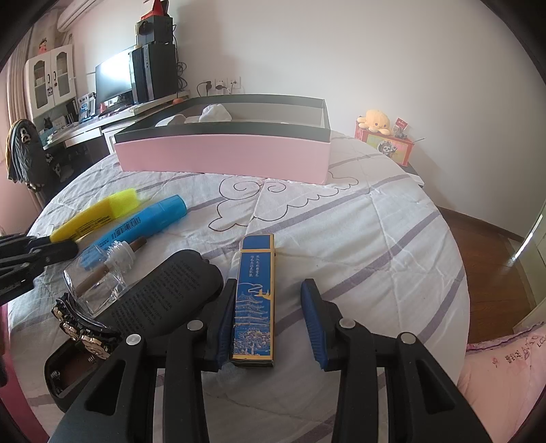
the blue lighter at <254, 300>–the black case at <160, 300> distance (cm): 5.4
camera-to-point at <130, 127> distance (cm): 23.1
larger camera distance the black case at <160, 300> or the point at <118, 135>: point at <118, 135>
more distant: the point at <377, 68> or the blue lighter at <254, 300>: point at <377, 68>
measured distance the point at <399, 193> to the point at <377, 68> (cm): 119.5
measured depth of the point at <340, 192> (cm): 19.2
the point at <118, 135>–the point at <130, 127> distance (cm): 3.3
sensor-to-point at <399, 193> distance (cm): 19.5
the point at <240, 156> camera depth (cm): 20.2
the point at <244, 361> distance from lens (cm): 7.9
